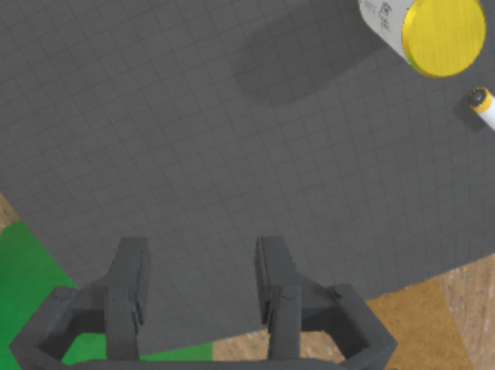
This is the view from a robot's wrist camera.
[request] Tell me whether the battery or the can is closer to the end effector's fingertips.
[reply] The can.
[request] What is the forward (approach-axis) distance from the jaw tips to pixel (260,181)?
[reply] 11.6 in.
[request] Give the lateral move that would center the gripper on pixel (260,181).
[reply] Right 2.7 in.
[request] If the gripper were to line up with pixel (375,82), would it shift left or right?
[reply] Right.
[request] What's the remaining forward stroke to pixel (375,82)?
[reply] 11.5 in.
